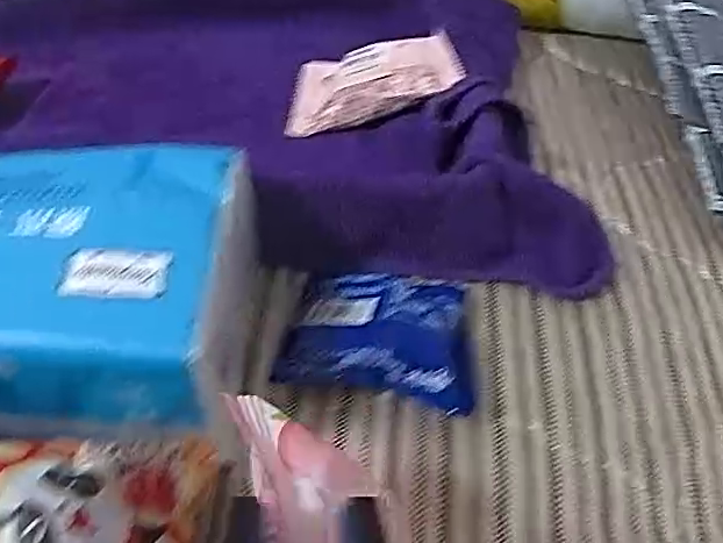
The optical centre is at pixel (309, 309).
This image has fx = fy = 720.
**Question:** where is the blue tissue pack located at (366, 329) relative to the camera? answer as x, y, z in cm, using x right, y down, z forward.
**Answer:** 2.0, -0.2, 21.7

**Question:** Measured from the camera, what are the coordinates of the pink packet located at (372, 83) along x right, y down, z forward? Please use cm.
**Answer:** 3.2, -11.2, 29.9

